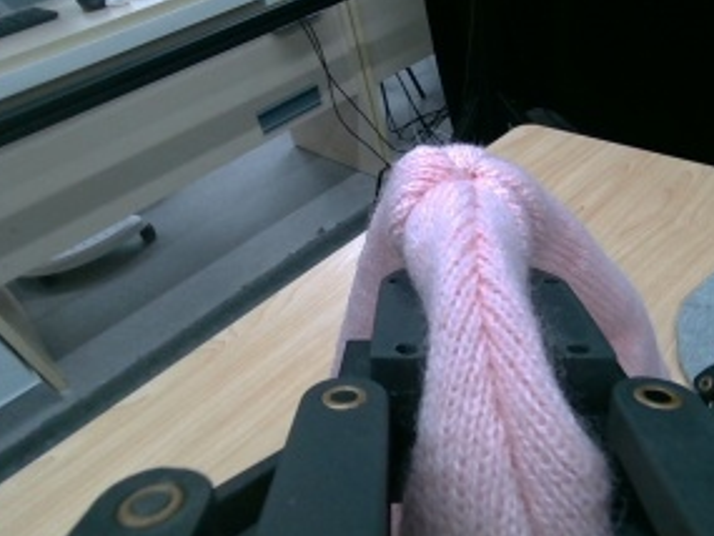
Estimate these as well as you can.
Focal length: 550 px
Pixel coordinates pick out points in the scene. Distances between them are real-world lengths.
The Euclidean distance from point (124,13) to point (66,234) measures 20.3 in.
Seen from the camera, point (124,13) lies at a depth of 49.6 in.
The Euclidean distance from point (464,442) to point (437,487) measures 0.3 in.
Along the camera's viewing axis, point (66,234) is 53.1 in out.
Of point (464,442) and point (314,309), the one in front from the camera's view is point (464,442).
